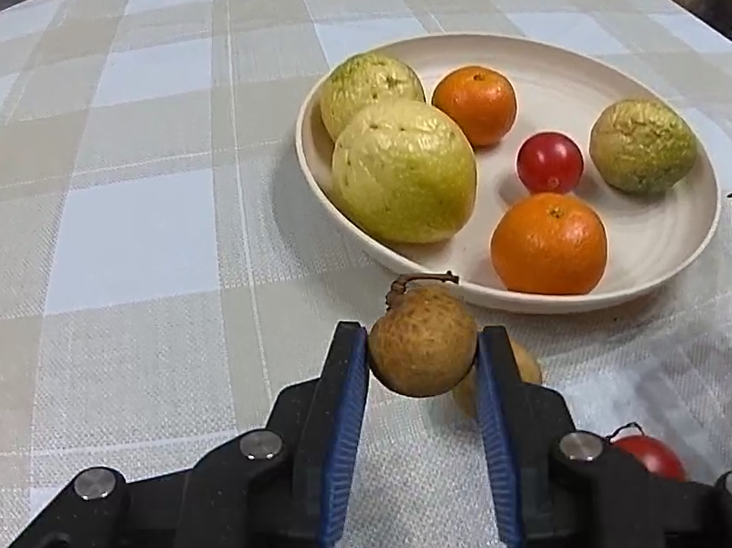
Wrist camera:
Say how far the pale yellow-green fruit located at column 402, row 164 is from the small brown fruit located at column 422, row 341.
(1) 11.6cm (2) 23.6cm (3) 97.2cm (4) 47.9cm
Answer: 1
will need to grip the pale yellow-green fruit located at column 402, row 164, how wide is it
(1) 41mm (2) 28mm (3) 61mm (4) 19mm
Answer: 3
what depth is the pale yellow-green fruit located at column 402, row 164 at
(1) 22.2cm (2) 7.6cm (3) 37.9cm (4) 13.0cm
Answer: 1
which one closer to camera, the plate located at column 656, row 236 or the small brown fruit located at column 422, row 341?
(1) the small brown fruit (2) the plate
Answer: 1
